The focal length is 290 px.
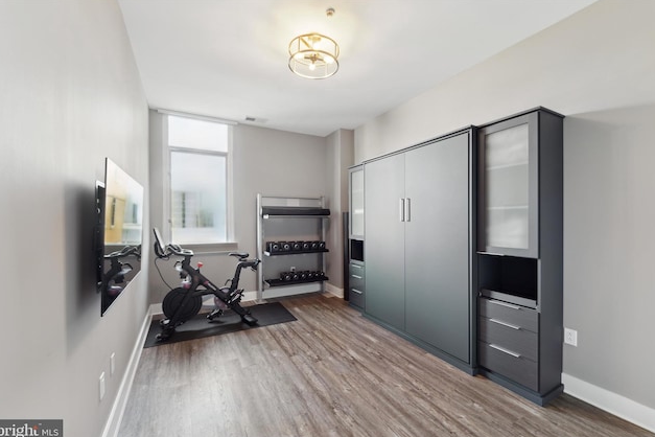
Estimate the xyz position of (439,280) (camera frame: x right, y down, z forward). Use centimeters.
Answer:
(107, 60, 275)

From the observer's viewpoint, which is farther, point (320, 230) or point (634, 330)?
point (320, 230)

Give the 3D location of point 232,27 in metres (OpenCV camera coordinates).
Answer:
(-0.79, -1.57, 2.35)

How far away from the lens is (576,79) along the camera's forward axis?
2.23 meters

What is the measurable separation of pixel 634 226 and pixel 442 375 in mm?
1757

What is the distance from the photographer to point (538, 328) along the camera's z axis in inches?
81.1

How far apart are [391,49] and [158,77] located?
98.8 inches

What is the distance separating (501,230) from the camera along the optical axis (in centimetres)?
233

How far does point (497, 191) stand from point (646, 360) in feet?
4.65

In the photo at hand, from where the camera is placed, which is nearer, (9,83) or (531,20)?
(9,83)

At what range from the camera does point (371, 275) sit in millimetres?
3691

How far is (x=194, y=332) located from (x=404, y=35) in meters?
3.80

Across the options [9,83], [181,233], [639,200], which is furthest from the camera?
[181,233]

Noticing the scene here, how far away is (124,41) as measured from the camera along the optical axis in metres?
2.29

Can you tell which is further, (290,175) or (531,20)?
(290,175)

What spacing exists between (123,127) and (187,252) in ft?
5.35

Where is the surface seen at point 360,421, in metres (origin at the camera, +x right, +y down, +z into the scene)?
(0.22, 1.35, 1.89)

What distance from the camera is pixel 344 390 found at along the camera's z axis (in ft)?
7.31

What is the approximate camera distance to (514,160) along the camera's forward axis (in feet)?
7.36

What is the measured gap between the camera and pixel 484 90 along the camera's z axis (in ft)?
9.47

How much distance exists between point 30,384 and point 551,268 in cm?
290

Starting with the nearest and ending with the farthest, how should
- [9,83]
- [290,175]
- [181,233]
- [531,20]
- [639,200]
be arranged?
[9,83] < [639,200] < [531,20] < [181,233] < [290,175]

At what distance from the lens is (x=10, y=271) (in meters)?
0.77
